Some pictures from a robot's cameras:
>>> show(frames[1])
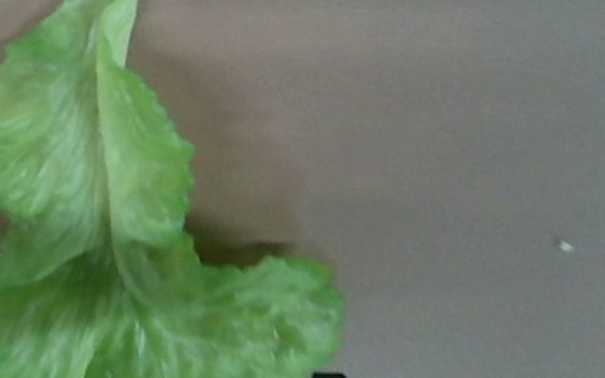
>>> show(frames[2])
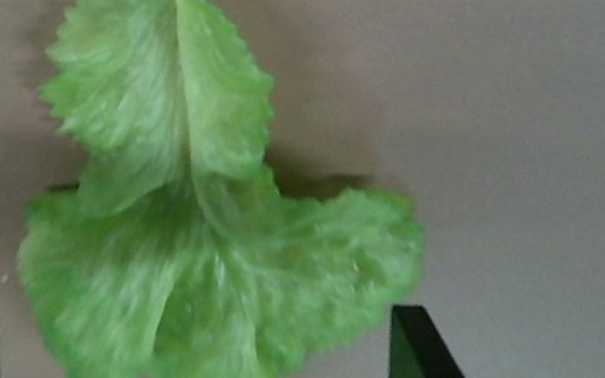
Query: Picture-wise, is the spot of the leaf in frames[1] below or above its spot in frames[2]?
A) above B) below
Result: B
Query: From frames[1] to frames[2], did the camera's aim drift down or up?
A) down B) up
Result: A
